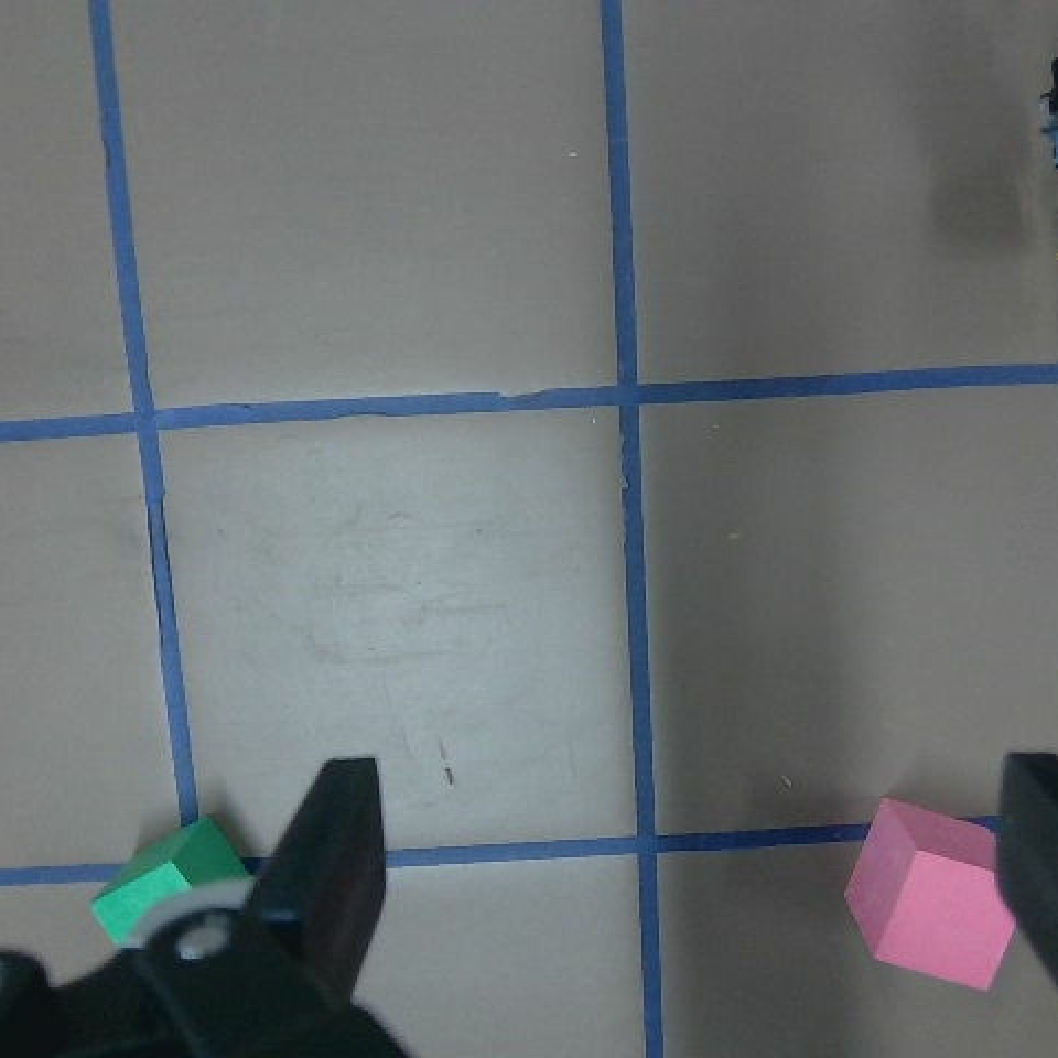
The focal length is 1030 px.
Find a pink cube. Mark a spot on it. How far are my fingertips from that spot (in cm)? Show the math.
Where the fingertips would meet: at (688, 775), depth ≈ 15.9 cm
Pink cube: at (933, 915), depth ≈ 48.9 cm
Forward = object depth − fingertip depth = 48.9 − 15.9 = 33.0 cm
Right of the fingertips ≈ 14.0 cm
Down from the fingertips ≈ 14.7 cm
Total distance = √(forward² + right² + down²) = √(33.0² + 14.0² + 14.7²) = 38.7 cm
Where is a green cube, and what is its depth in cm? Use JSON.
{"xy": [192, 858], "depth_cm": 50.7}
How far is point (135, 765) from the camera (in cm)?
53.4
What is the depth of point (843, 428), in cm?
51.4
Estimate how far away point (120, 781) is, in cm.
53.5
